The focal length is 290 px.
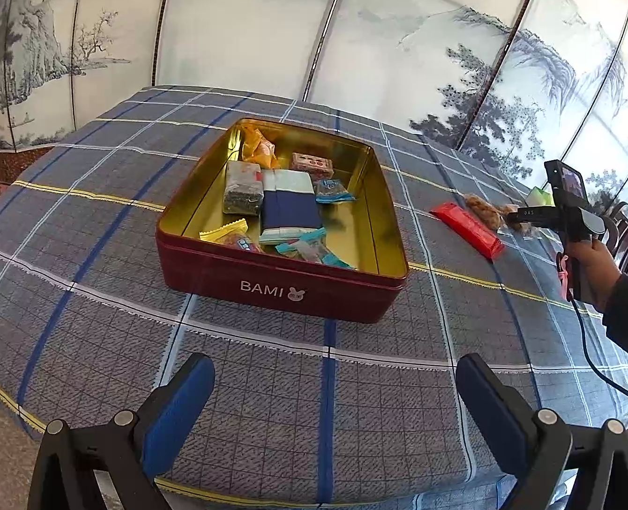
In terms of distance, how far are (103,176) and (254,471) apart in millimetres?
341

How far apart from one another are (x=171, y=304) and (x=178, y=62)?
847 mm

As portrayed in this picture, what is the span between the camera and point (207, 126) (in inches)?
16.21

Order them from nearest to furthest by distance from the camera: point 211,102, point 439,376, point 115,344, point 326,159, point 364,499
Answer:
point 364,499
point 115,344
point 439,376
point 326,159
point 211,102

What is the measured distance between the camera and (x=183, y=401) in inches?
2.98

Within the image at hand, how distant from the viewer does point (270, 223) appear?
0.248 metres

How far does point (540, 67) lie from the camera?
55.4 cm

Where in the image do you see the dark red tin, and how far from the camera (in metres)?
(281, 282), 0.186 metres

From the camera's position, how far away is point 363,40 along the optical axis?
62.1cm

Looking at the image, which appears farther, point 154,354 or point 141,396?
point 154,354

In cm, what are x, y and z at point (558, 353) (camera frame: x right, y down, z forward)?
(29.2, 11.4, 23.8)

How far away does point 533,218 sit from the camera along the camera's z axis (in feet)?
1.128

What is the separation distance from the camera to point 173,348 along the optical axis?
0.165 m

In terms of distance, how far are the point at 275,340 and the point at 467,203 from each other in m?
0.403

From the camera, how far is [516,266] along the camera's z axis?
342 mm

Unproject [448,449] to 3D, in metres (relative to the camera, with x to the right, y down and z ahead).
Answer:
(0.091, 0.134, 0.150)

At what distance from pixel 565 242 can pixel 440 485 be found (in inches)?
14.99

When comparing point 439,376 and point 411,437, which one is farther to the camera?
point 439,376
